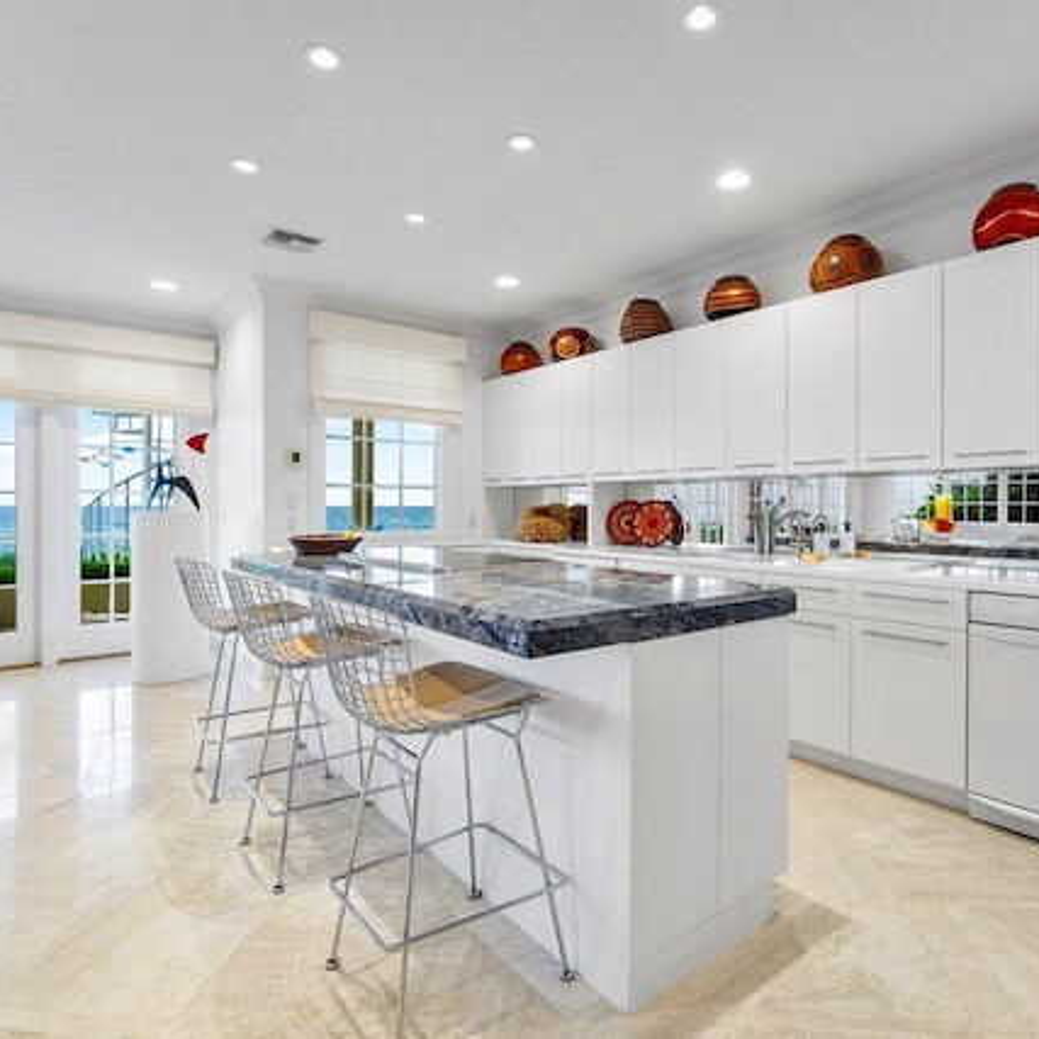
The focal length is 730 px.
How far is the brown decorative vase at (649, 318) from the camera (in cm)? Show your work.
Edges: (619, 324), (673, 325)
Physical size ≈ 33.5 cm
Apparent size = √((673 - 619)² + (325 - 324)²) = 54 px
Depth = focal length · physical size / apparent size = 730 · 33.5 / 54 = 452.9 cm
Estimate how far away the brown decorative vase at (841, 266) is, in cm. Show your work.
Edges: (807, 278), (883, 257)
Physical size ≈ 36.4 cm
Apparent size = √((883 - 807)² + (278 - 257)²) = 79 px
Depth = focal length · physical size / apparent size = 730 · 36.4 / 79 = 336.4 cm
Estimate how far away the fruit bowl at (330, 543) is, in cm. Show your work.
Edges: (289, 542), (362, 540)
Physical size ≈ 32.4 cm
Apparent size = √((362 - 289)² + (542 - 540)²) = 73 px
Depth = focal length · physical size / apparent size = 730 · 32.4 / 73 = 324.0 cm
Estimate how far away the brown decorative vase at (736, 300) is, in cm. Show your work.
Edges: (702, 305), (760, 290)
Physical size ≈ 32.3 cm
Apparent size = √((760 - 702)² + (305 - 290)²) = 60 px
Depth = focal length · physical size / apparent size = 730 · 32.3 / 60 = 393.0 cm
